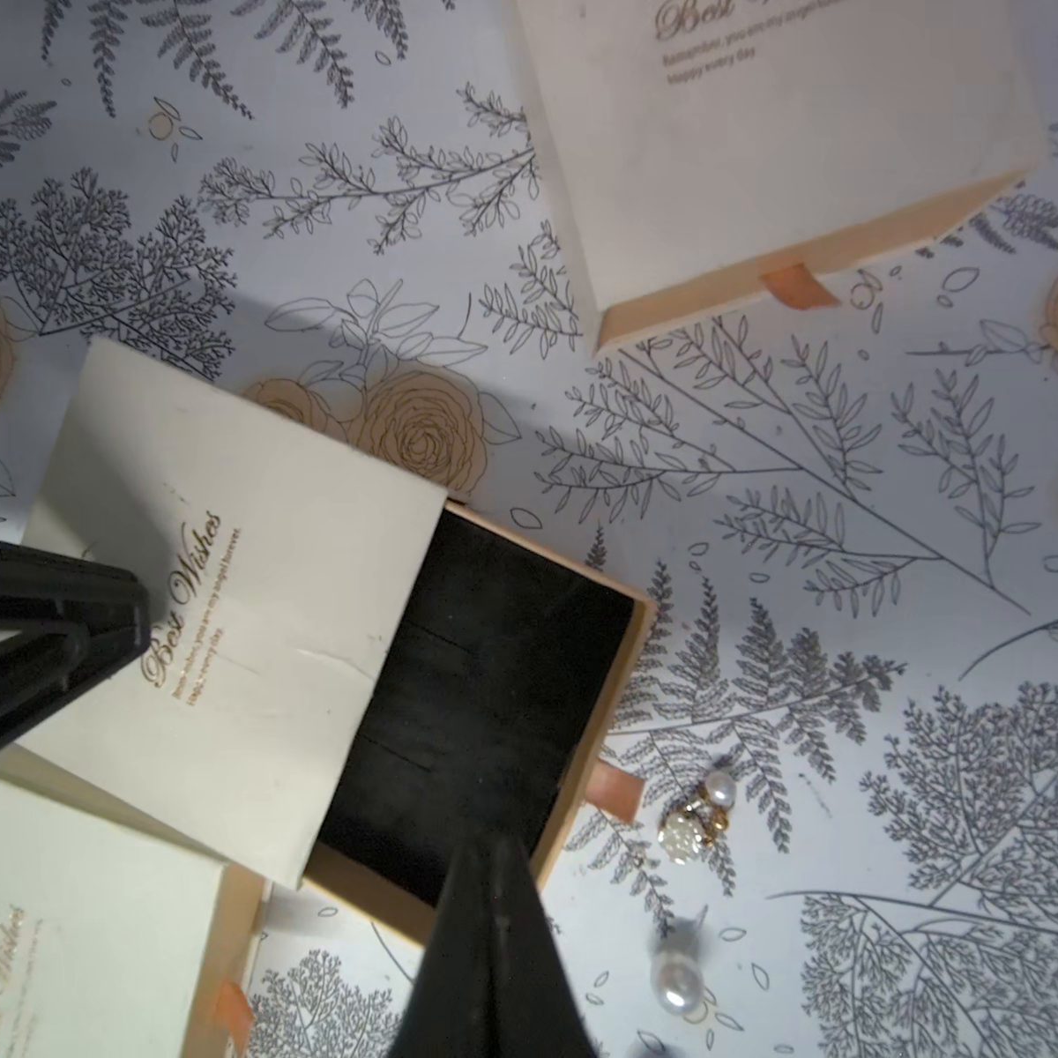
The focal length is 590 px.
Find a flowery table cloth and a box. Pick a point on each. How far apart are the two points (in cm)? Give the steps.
Flowery table cloth: at (958, 504), depth ≈ 15.0 cm
Box: at (353, 607), depth ≈ 13.3 cm
Offset in the image plane ≈ 15.1 cm
Depth offset = 15.0 − 13.3 = 1.7 cm
Distance = √(offset in the image plane² + depth offset²) = √(15.1² + 1.7²) = 15.2 cm
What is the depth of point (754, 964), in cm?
15.6
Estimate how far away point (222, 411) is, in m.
0.14
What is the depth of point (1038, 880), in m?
0.15
